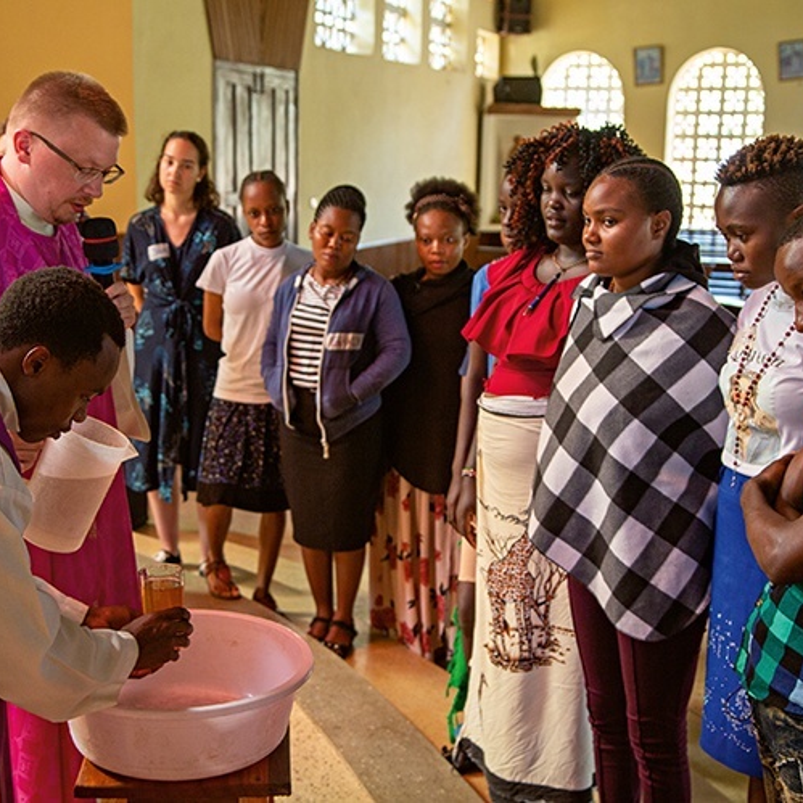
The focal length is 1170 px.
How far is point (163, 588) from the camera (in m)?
1.861
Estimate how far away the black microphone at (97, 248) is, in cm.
240.3
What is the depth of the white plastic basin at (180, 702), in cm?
165.6
